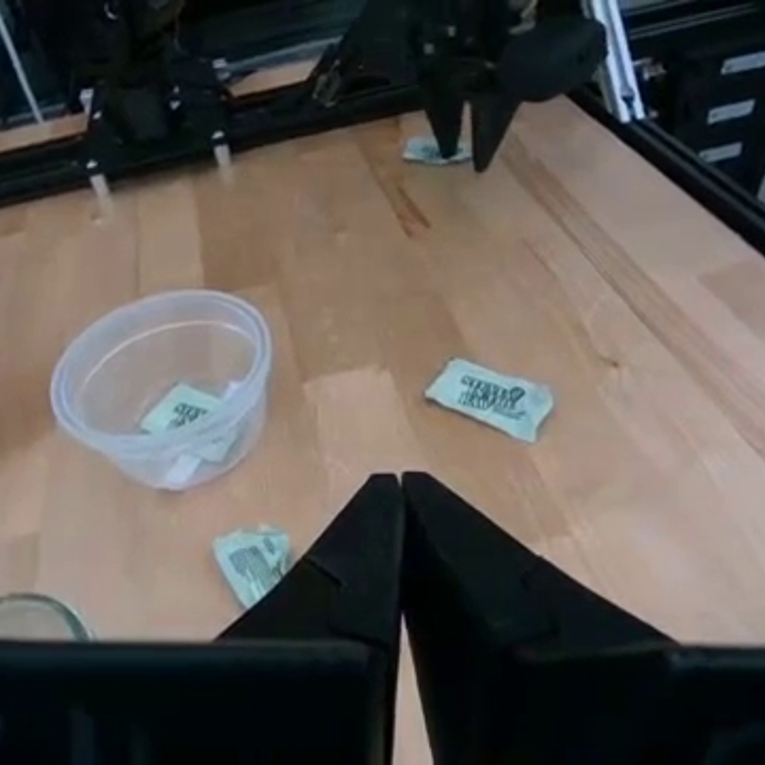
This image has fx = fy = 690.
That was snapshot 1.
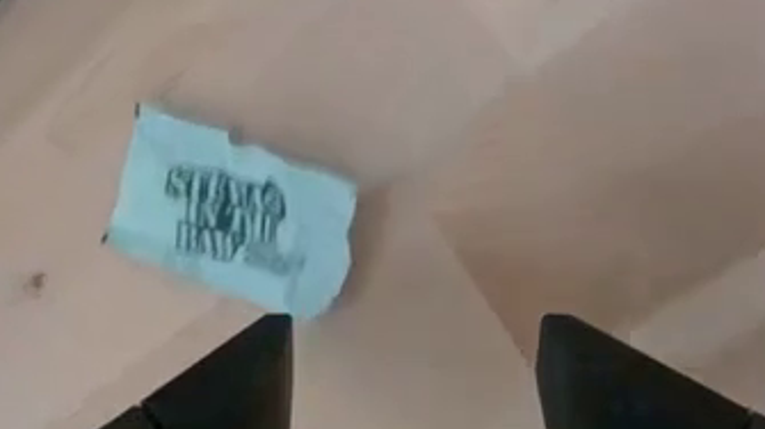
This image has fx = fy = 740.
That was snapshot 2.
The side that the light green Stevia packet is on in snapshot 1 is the right.
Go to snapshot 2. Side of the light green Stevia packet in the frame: left.
